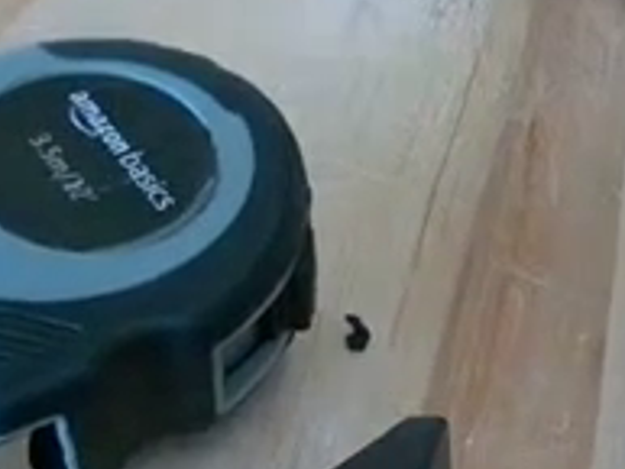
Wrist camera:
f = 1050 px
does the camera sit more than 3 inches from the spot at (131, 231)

Yes.

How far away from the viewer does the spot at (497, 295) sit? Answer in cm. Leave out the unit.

19.4

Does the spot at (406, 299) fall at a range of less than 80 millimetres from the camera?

No.

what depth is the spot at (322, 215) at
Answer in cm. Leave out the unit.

20.4

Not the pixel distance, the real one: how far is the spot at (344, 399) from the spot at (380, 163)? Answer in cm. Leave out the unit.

6.0

